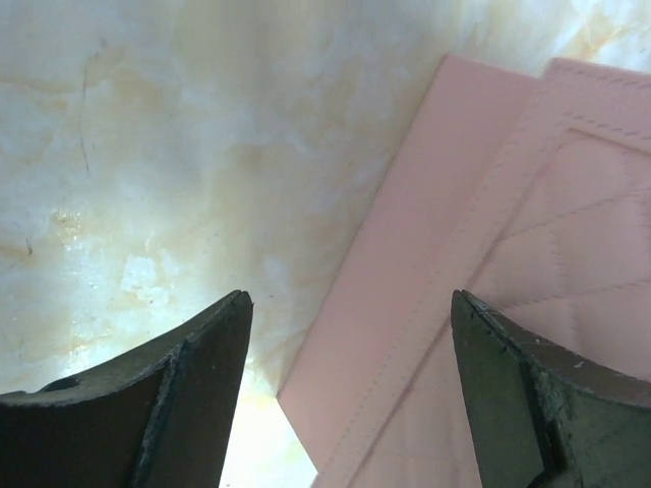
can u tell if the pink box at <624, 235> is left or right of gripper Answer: right
